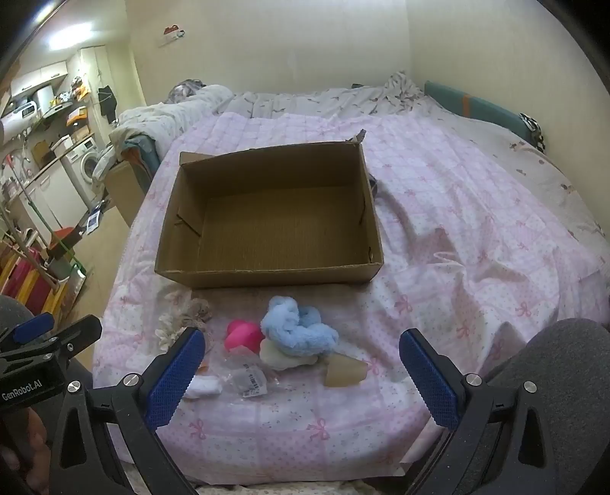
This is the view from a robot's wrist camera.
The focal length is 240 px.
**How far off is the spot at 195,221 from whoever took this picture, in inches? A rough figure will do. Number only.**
14

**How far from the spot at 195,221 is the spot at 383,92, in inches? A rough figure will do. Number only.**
59

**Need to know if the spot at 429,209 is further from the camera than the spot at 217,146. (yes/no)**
No.

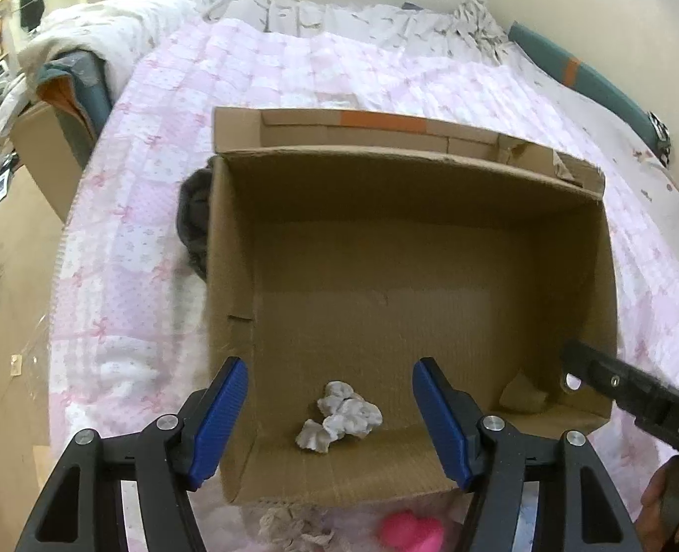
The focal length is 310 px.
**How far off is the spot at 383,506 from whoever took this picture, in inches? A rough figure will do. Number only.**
7

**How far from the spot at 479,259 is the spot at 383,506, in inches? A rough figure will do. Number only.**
9

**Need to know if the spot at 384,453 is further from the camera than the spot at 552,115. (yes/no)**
No.

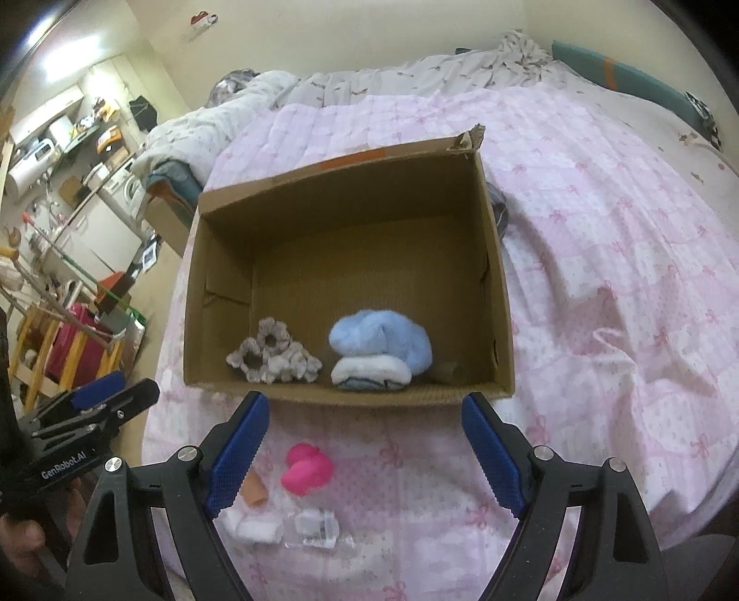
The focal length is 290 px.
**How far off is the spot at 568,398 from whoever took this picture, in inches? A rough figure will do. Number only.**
7

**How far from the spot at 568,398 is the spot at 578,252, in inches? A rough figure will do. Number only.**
7

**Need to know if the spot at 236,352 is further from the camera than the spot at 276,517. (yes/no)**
Yes.

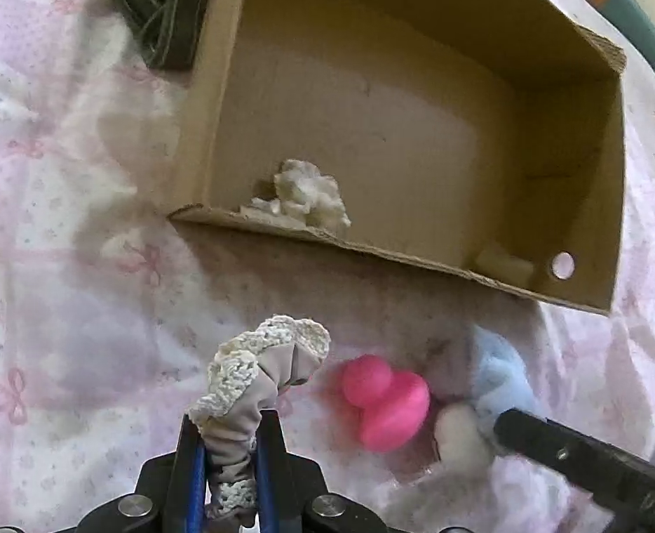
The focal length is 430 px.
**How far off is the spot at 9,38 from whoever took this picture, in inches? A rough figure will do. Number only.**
7

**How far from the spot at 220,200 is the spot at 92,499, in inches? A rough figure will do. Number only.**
6

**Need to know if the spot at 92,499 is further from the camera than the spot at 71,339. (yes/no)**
No.

